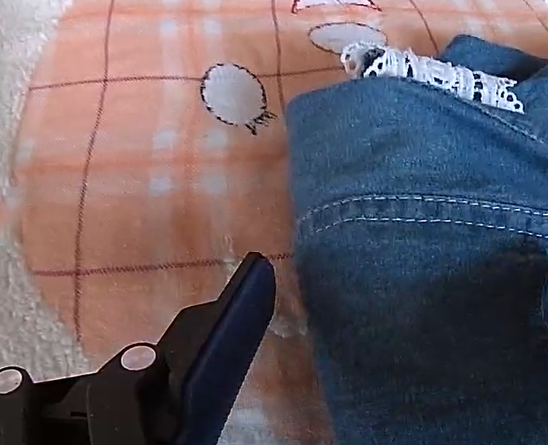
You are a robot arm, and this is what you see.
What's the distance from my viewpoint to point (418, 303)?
4.4 inches.
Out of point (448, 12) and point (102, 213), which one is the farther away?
Point (448, 12).
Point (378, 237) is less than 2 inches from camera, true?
No.
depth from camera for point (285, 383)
5.4 inches.
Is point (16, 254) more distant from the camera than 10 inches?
No.
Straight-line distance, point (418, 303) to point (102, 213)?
4.1 inches.
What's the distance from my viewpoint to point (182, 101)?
7.2 inches.
